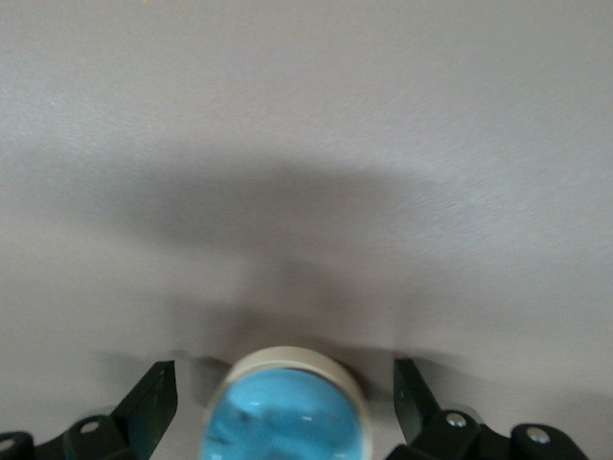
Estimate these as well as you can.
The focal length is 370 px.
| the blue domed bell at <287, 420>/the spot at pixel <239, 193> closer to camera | The blue domed bell at <287, 420>. |
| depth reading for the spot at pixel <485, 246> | 138 mm. |
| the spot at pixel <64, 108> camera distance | 149 mm. |
